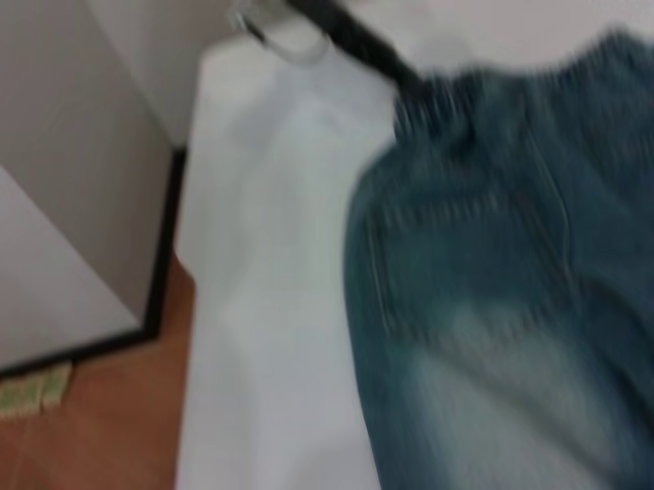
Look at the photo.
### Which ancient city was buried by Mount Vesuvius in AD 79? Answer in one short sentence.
Pompeii was buried by the eruption of Mount Vesuvius in AD 79.

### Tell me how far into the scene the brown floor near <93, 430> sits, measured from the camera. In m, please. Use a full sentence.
The brown floor near <93, 430> has a depth from the camera of 1.364 m.

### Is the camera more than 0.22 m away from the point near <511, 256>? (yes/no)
yes

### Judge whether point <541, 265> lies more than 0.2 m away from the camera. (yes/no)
yes

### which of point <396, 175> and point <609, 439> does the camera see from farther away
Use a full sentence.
Checking point <396, 175> against point <609, 439>, the farther from the camera turns out to be point <396, 175>.

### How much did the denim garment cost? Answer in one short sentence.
I can't tell its price from the photo.

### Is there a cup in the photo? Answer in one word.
No

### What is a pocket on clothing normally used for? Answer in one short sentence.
It is normally used for carrying small items.

